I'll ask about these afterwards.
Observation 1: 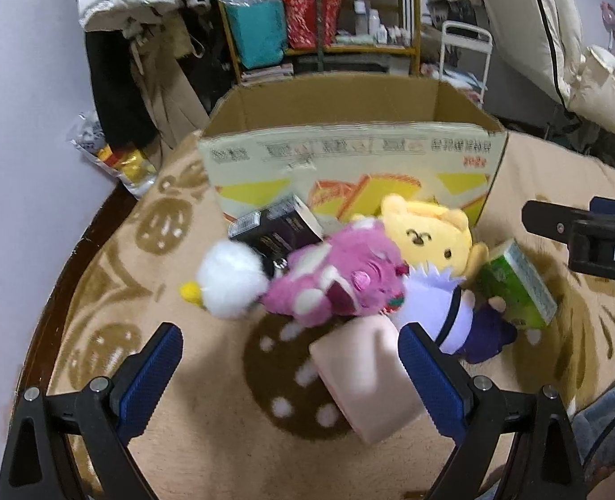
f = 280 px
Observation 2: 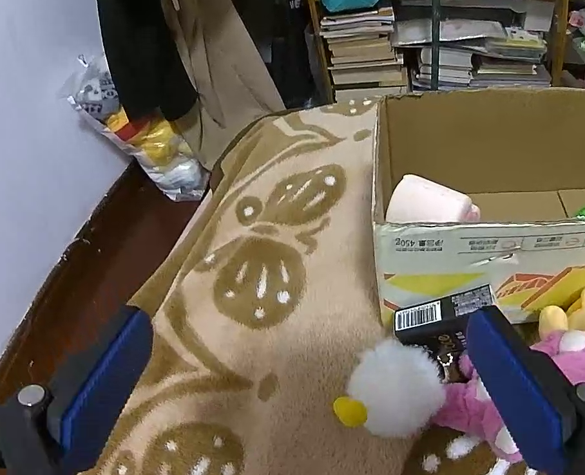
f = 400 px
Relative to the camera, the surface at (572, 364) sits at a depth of 15.3 centimeters.
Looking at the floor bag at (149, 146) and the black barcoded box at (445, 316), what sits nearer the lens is the black barcoded box.
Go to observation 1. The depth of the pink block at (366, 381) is 14.4 centimeters.
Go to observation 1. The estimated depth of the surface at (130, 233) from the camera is 30.9 centimeters.
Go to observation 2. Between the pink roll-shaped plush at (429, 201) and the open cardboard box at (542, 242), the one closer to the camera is the open cardboard box.
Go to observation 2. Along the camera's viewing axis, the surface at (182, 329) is 33.8 centimeters out.
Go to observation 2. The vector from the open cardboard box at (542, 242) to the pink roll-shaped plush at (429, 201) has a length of 8.4 centimeters.
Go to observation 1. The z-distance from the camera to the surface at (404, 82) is 25.8 centimeters.
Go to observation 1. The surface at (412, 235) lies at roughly 18.7 centimeters from the camera.
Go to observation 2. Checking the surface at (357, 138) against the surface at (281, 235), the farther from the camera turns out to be the surface at (357, 138).
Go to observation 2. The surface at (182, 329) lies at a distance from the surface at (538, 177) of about 35.0 centimeters.
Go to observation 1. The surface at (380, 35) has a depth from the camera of 77.9 centimeters.
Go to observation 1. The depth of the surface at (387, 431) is 12.9 centimeters.
